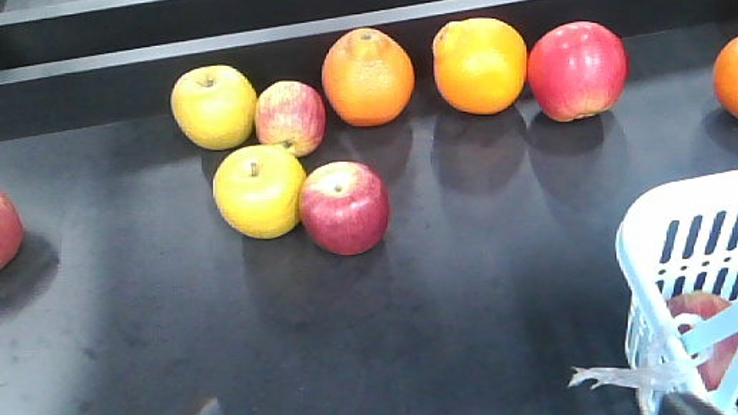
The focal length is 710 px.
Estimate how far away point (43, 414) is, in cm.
55.1
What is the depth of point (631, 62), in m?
0.775
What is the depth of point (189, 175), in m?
0.707
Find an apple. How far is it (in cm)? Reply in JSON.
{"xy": [579, 60], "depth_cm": 65.3}
